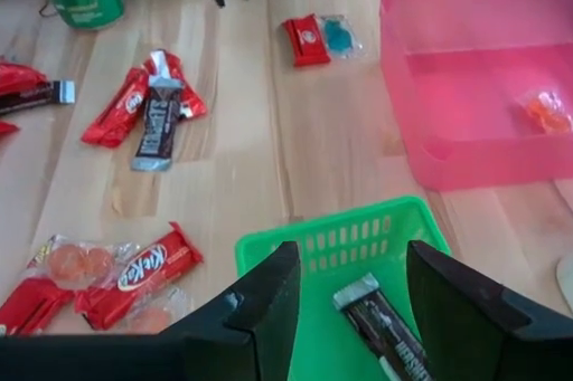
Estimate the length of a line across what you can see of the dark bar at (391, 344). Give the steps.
Physical size ≈ 2.5 cm
Opposite edges: (376, 355), (411, 331)
Size in the image = √((411 − 376)² + (355 − 331)²) = 42 px
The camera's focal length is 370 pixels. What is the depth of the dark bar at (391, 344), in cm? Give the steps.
Depth = focal length × physical size ÷ size in the image = 370 × 2.5 ÷ 42 = 22.0 cm
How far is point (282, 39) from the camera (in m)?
0.39
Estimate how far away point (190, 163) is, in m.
0.30
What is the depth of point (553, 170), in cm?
27.7
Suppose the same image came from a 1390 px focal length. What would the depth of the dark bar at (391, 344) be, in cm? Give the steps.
Depth = focal length × physical size ÷ size in the image = 1390 × 2.5 ÷ 42 = 82.7 cm
